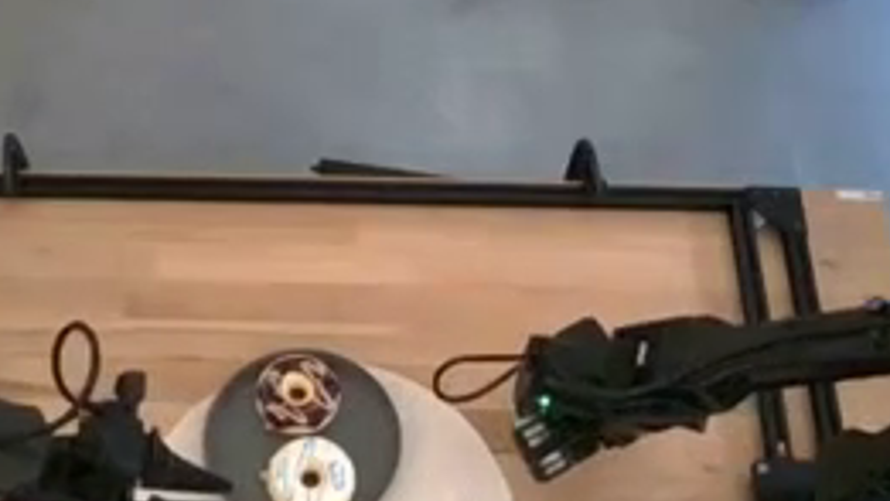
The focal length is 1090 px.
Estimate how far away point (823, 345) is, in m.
0.746
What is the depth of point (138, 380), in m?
0.839
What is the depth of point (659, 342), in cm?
83.5
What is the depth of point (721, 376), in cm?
79.3
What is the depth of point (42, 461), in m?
0.784
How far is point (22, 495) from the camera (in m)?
0.777
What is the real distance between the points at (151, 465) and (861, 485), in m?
0.575
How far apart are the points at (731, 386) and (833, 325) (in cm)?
8.6
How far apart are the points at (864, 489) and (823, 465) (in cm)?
4.9
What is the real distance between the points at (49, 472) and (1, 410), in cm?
8.5
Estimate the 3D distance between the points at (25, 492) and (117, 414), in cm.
9.0
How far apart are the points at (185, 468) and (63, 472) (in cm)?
9.6
